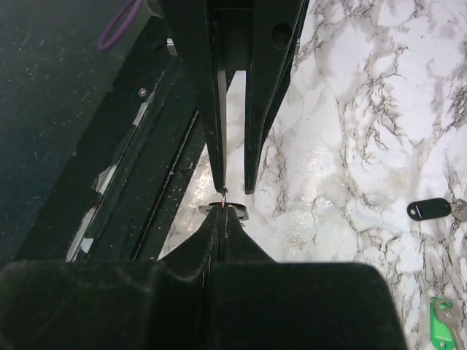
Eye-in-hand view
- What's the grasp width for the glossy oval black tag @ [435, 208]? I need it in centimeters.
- 2.1 cm
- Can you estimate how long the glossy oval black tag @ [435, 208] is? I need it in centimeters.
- 5.0 cm
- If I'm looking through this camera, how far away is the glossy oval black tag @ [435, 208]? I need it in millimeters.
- 322 mm
